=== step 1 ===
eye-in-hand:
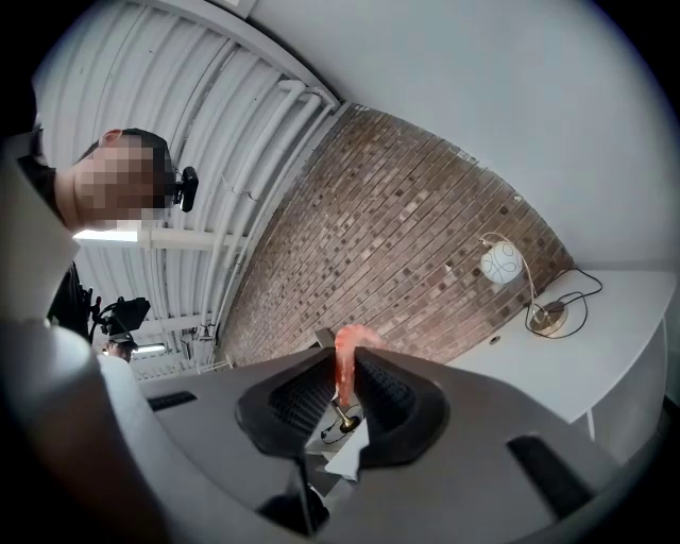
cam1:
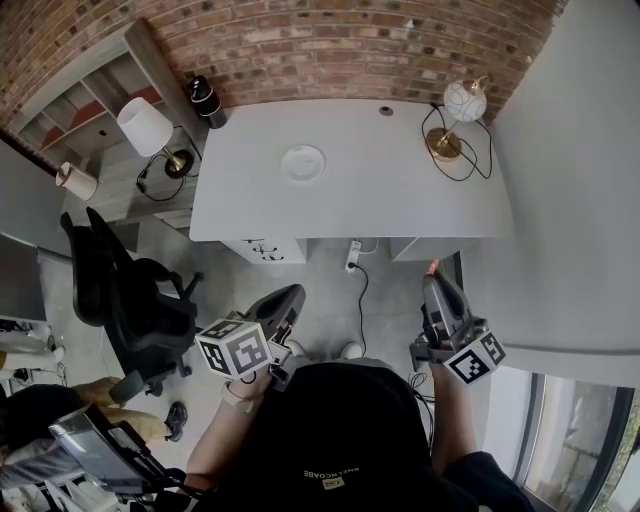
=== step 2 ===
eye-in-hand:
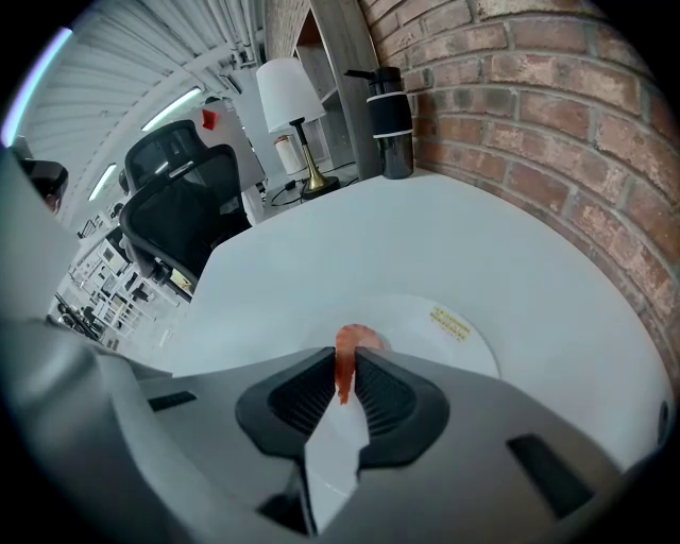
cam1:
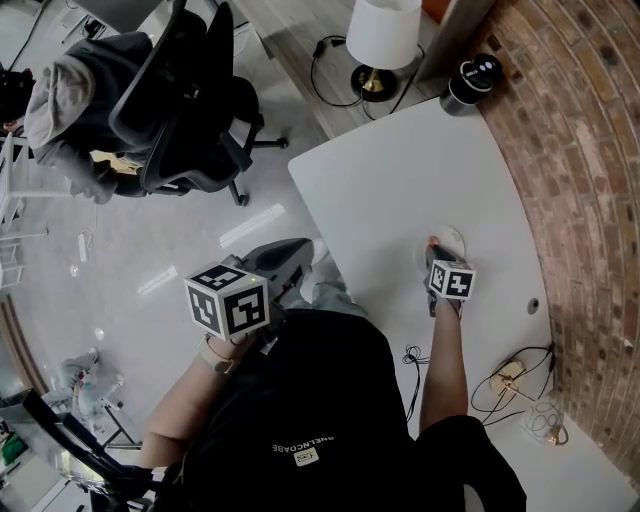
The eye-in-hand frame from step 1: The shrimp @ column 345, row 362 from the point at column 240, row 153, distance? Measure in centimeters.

182.8

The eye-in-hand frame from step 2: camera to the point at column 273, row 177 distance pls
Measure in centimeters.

101.1

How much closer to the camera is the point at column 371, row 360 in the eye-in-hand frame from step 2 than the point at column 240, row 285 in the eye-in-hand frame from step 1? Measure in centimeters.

188.2

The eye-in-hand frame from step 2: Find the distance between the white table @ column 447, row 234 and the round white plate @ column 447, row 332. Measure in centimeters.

13.8

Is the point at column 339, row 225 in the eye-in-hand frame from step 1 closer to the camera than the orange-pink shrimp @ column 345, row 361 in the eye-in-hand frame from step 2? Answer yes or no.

no

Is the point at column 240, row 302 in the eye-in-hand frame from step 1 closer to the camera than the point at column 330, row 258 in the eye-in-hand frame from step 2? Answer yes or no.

no

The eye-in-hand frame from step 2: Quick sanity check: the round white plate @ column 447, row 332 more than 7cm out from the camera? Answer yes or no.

yes

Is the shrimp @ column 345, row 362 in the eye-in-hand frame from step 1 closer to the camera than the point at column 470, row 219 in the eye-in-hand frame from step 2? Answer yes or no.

yes

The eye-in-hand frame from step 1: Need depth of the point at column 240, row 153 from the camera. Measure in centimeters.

114.7

